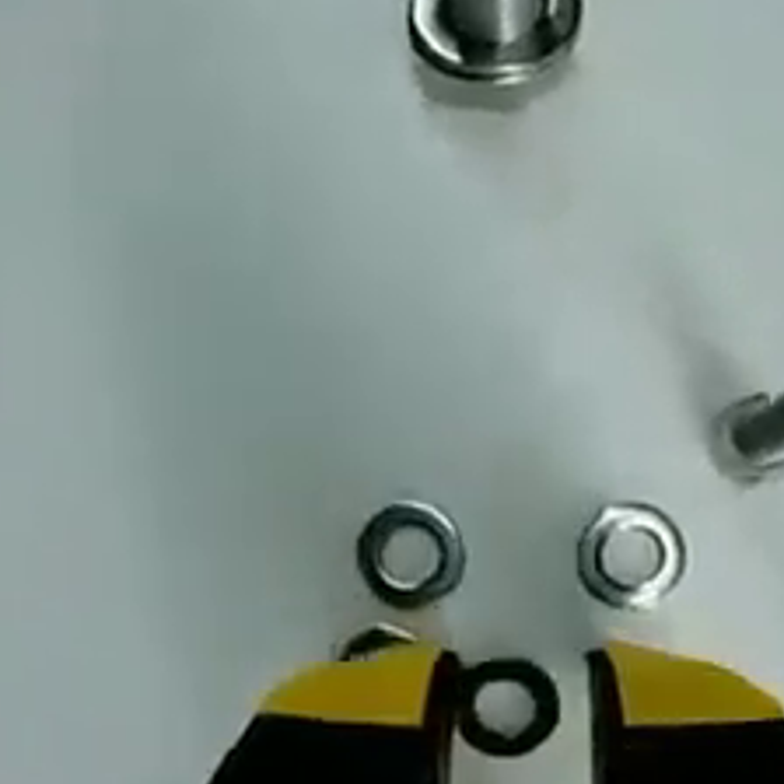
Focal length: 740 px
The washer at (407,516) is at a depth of 133 millimetres.
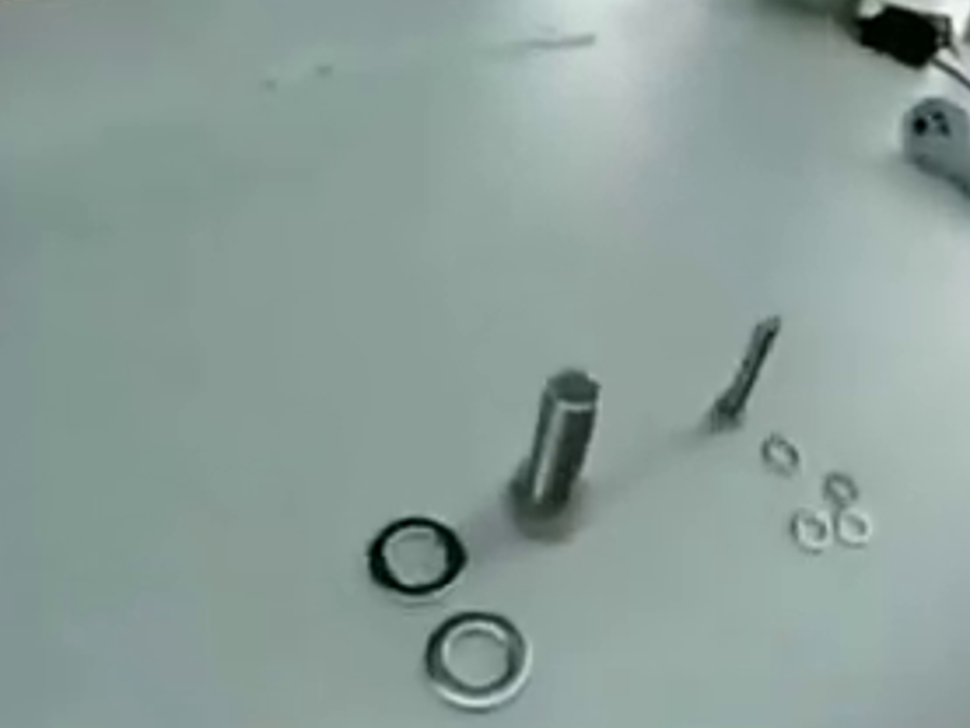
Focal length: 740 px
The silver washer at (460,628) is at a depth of 263 millimetres.
